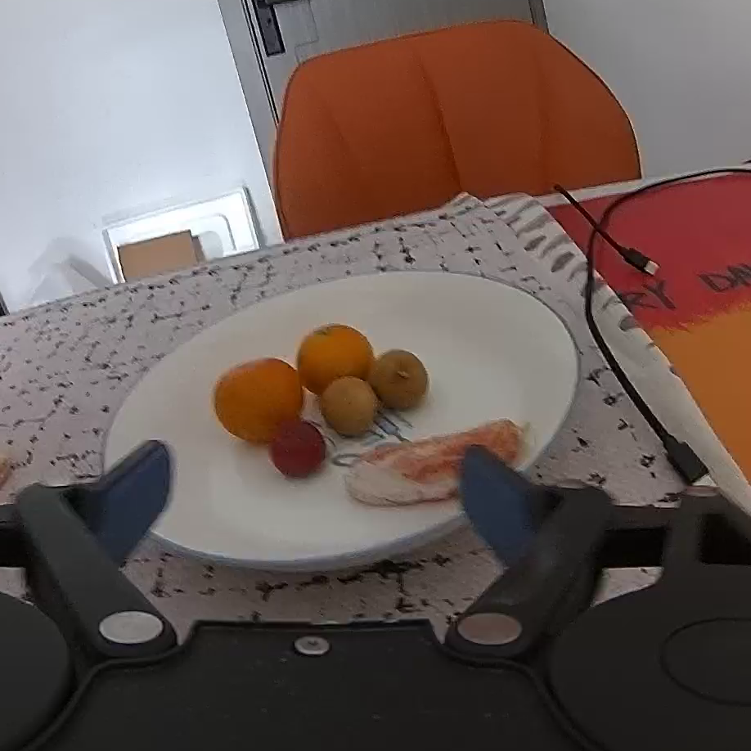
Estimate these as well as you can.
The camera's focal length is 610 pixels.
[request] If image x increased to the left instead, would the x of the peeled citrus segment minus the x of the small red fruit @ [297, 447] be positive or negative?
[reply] negative
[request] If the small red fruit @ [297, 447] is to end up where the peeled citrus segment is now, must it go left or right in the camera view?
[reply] right
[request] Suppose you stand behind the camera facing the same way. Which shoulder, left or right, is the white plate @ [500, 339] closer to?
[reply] right
